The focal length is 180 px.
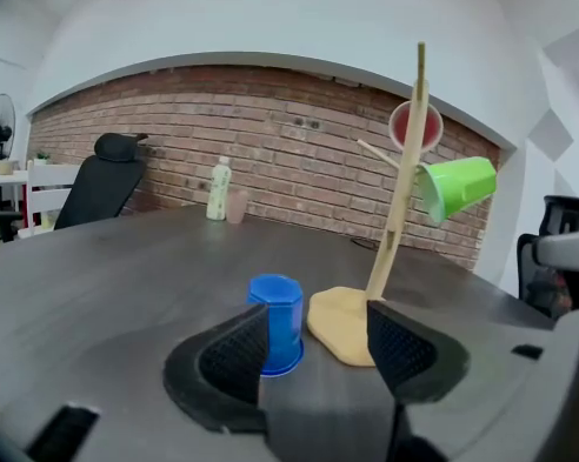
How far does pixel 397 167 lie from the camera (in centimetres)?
17.9

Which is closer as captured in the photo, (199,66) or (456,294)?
(456,294)

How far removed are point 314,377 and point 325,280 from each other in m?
0.214

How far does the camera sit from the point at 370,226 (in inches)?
29.11

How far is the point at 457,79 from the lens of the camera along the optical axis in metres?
0.397

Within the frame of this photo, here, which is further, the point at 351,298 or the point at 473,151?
the point at 473,151

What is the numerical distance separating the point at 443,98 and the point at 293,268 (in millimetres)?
876

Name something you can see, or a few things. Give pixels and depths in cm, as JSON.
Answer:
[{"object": "blue cup", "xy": [274, 322], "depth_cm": 14.8}]

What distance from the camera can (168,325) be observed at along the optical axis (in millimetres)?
181

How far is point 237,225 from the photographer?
2.039ft

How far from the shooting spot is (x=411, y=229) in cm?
71.6

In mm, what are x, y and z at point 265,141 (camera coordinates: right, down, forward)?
(-114, -386, 720)

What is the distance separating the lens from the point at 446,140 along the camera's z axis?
58.9 centimetres

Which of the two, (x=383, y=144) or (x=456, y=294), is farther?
(x=383, y=144)

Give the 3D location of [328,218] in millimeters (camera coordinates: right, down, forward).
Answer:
(171, -55, 755)

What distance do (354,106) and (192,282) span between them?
0.842m

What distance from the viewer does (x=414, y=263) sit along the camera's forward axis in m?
0.518

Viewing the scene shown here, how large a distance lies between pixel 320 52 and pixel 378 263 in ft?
2.563
